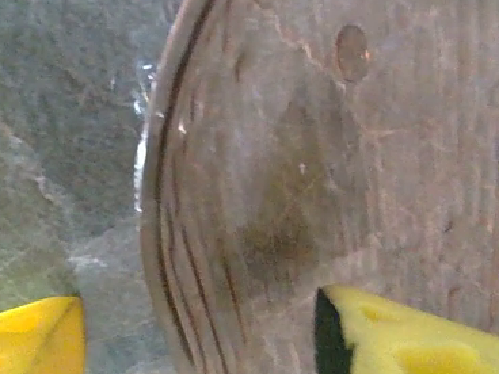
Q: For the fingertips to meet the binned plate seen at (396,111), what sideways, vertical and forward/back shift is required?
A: Right: 32 mm, up: 34 mm and forward: 13 mm.
